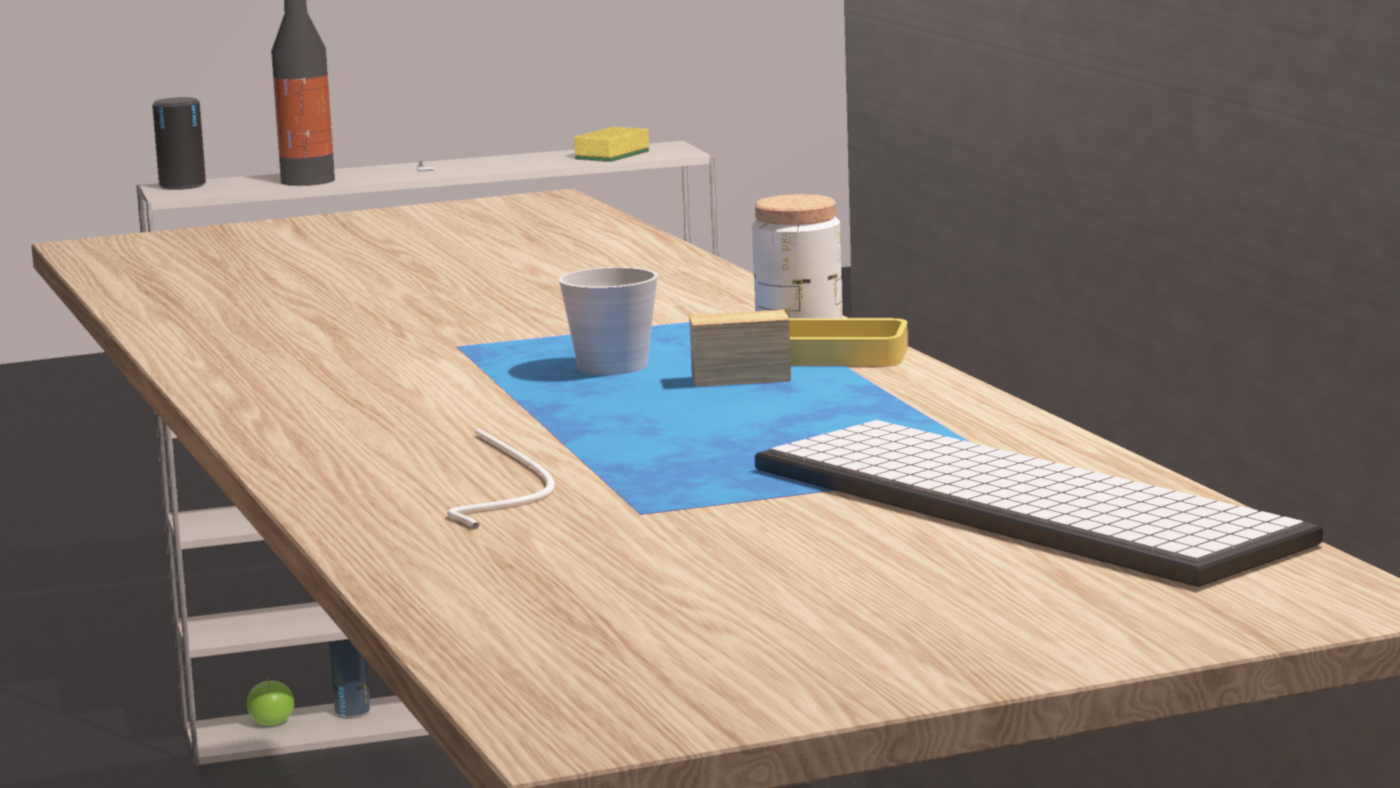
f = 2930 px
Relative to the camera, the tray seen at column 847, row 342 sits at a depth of 2.54 m.
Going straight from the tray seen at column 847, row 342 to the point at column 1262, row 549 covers 0.66 m.
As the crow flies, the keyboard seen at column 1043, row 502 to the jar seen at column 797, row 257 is 0.62 m.
